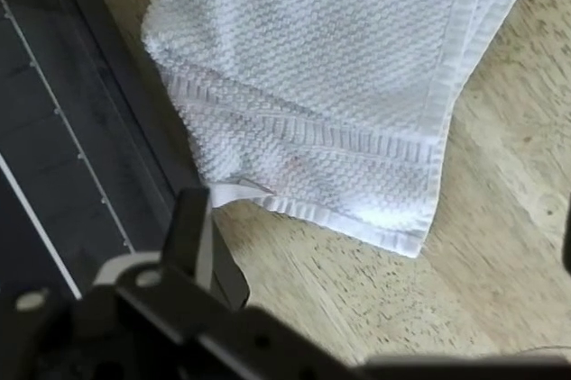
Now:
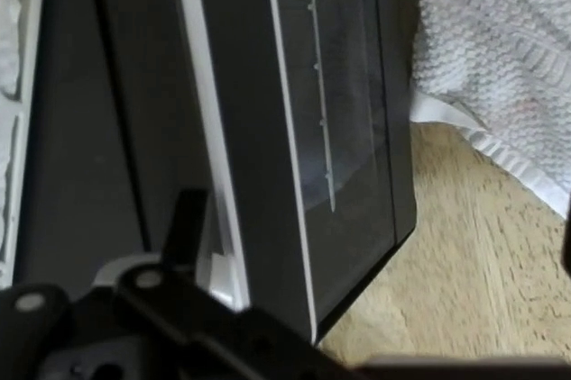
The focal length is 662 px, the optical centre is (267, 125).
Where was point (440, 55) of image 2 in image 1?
[211, 149]
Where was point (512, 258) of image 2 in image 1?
[337, 286]
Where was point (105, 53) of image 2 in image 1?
out of view
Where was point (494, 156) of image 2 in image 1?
[288, 211]
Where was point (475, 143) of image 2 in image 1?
[269, 206]
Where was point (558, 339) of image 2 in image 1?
[398, 337]
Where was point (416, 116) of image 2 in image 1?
[215, 202]
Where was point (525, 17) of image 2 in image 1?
[260, 101]
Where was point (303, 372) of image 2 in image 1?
on the gripper
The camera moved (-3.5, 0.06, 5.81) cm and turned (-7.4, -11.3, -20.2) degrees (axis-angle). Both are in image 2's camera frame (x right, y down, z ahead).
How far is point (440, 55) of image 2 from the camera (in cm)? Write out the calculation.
Match in image 1: (211, 149)
Lens distortion: small
Corrected for the turn = (211, 149) rotated by (7.4, 11.3, 20.2) degrees = (350, 67)
Parallax in x = 350 − 440 = -90 px
Pixels from centre = 350 − 267 = 83 px
Depth = (focal length × move right − pixels from centre × move ahead) / parallax = (662 × (-3.5) − 83 × 5.81) / (-90) = (-2317 − 482.23) / (-90) = -2799.23 / (-90) = 31.1 cm
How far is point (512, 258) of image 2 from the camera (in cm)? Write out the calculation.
Match in image 1: (337, 286)
Lens distortion: small
Corrected for the turn = (337, 286) rotated by (7.4, 11.3, 20.2) degrees = (421, 240)
Parallax in x = 421 − 512 = -91 px
Pixels from centre = 421 − 267 = 154 px
Depth = (focal length × move right − pixels from centre × move ahead) / parallax = (662 × (-3.5) − 154 × 5.81) / (-91) = (-2317 − 894.74) / (-91) = -3211.74 / (-91) = 35.3 cm
